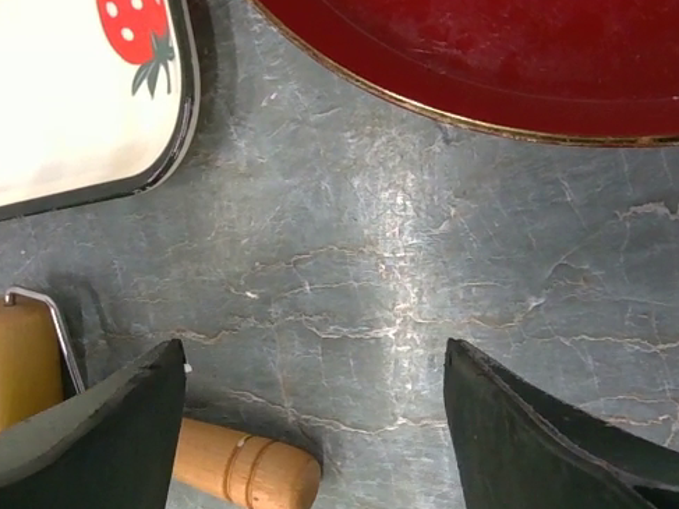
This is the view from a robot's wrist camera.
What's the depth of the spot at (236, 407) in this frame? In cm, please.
26.3 centimetres
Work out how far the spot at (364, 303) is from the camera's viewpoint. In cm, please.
22.3 centimetres
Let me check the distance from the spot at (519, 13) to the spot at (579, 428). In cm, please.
13.0 centimetres
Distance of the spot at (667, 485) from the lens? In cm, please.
6.1 centimetres
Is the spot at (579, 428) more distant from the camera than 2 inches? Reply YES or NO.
YES
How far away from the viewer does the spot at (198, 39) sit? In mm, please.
231 millimetres
